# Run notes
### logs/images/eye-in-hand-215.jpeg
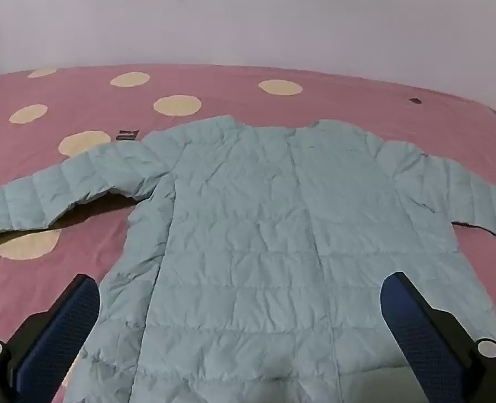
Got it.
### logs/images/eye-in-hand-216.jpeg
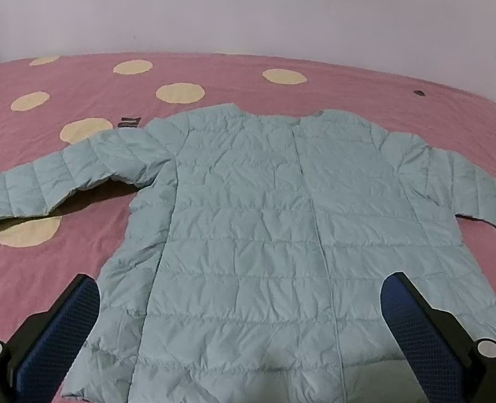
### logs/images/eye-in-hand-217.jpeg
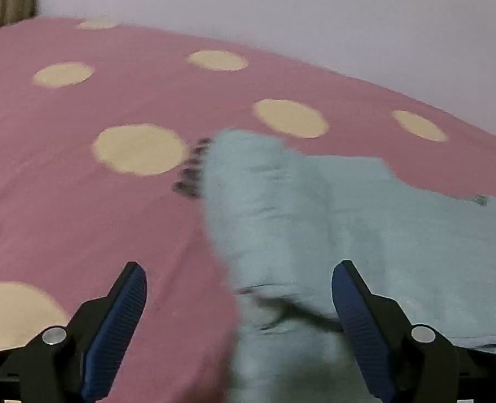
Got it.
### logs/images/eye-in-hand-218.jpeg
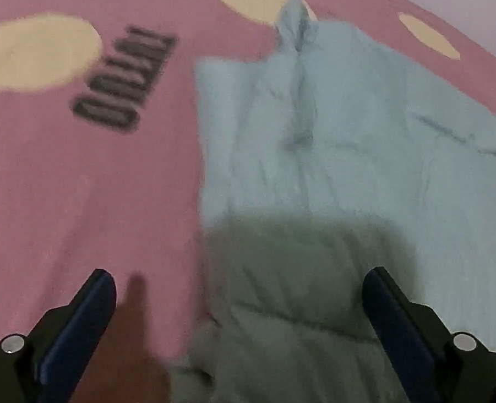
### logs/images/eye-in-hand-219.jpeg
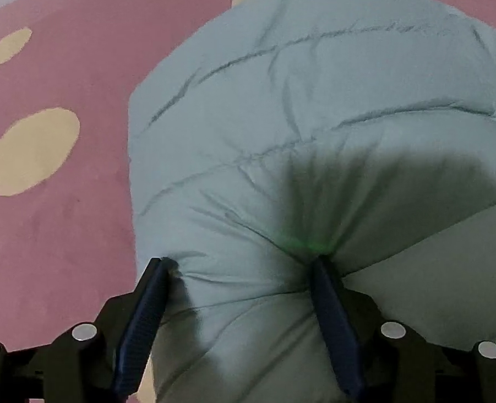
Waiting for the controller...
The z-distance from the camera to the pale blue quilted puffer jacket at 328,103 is 12 cm.
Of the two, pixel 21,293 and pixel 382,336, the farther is pixel 21,293.
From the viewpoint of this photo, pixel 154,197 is 13 cm away.
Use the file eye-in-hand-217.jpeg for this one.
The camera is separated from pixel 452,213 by 34 cm.
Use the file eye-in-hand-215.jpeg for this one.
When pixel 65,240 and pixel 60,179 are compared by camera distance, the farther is pixel 60,179.
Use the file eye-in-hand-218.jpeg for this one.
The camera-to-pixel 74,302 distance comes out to 9 cm.
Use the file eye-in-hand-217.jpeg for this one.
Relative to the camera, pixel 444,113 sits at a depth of 63 cm.
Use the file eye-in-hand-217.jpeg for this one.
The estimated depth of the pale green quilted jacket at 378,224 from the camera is 30 cm.
